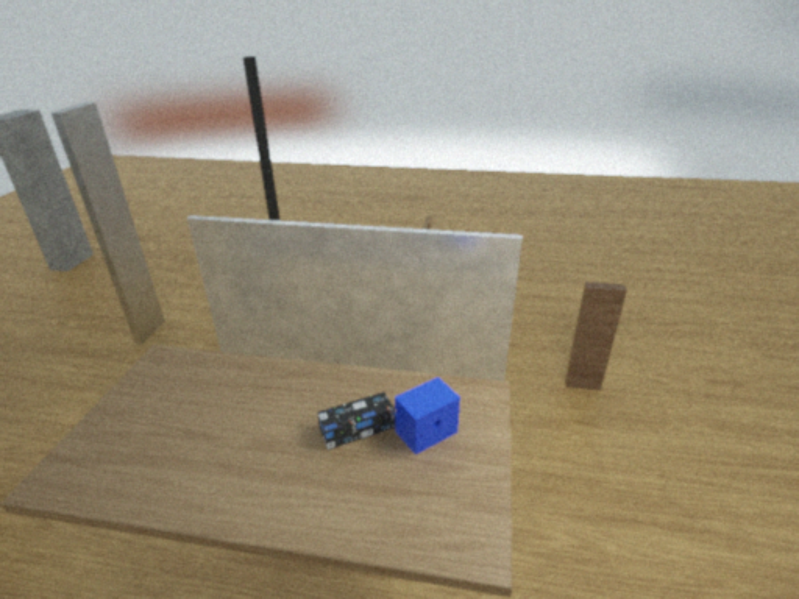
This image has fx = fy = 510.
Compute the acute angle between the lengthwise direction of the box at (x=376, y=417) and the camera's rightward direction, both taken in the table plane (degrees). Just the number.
23
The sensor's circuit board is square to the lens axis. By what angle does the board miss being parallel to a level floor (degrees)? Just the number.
58
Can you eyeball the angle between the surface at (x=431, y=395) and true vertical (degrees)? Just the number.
90
